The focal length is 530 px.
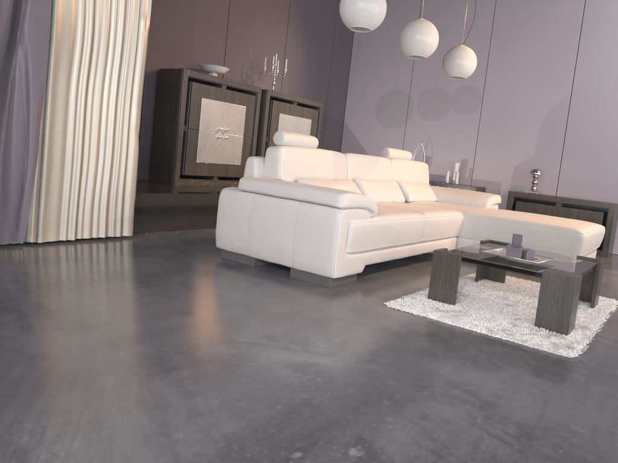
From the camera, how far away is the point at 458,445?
4.60 ft

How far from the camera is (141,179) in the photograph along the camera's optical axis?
5.15 meters

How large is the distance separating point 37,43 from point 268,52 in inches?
144

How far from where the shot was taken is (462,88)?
22.2ft

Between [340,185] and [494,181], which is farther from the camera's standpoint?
[494,181]

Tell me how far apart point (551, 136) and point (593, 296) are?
354 centimetres

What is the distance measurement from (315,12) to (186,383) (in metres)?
6.17

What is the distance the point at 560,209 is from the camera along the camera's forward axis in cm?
572

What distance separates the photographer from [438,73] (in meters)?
6.96

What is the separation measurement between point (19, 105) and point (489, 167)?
528 cm

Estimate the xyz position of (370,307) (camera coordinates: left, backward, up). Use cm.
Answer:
(-30, -263, -51)

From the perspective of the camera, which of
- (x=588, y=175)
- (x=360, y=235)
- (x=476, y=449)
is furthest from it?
(x=588, y=175)

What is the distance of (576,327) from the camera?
2640mm

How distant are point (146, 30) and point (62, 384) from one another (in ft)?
9.07

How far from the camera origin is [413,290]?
10.1 ft

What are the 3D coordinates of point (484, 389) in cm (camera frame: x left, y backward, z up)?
(-59, -179, -62)

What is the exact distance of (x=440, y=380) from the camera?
1.82 meters

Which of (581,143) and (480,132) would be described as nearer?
(581,143)

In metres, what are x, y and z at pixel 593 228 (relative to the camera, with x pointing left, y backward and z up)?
(-2.21, -4.14, -0.18)

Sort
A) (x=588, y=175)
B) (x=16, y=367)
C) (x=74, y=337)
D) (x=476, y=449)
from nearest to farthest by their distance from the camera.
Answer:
1. (x=476, y=449)
2. (x=16, y=367)
3. (x=74, y=337)
4. (x=588, y=175)

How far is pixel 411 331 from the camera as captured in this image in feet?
7.61

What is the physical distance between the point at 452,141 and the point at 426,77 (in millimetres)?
939

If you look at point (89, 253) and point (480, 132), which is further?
point (480, 132)
